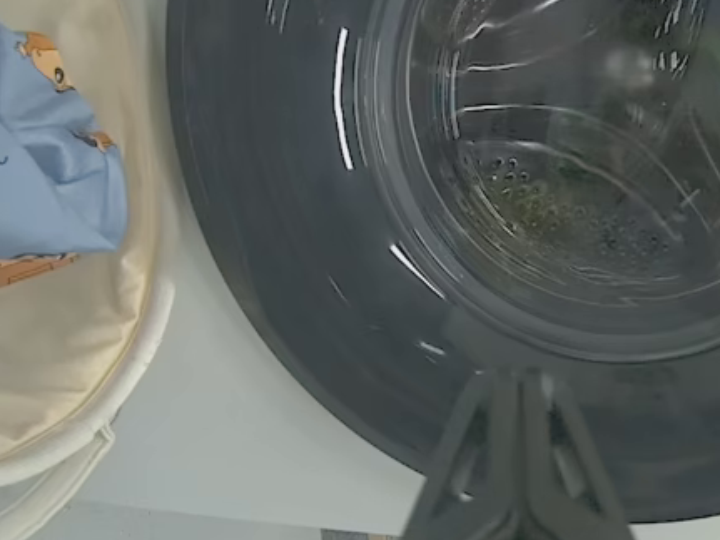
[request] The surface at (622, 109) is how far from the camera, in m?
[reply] 0.461 m.
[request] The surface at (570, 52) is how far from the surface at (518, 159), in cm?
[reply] 7.0 cm.
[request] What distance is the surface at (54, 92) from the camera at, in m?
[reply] 0.420 m.
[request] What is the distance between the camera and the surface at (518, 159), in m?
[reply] 0.491 m.
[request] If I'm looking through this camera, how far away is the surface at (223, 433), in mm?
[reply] 598 mm.
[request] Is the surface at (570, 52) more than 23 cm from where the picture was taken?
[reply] Yep.
